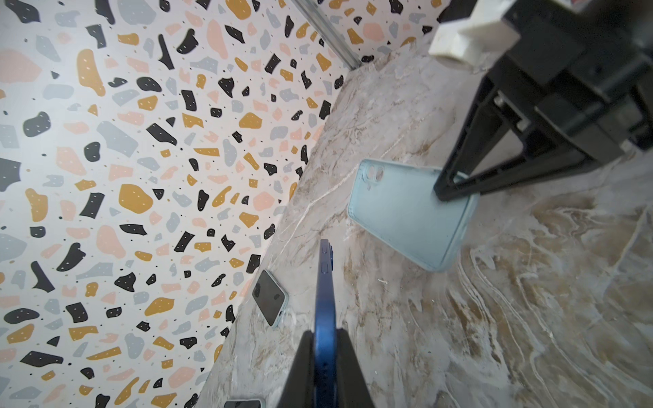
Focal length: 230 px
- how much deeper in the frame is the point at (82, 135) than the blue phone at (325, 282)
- About 34.9 centimetres
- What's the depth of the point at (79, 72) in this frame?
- About 44.3 centimetres
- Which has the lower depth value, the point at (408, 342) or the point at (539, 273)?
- The point at (539, 273)
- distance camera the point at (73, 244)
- About 47.4 centimetres
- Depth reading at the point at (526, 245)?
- About 23.5 centimetres
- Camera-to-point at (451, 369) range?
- About 24.2 centimetres
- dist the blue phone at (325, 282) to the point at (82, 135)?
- About 62.0 centimetres
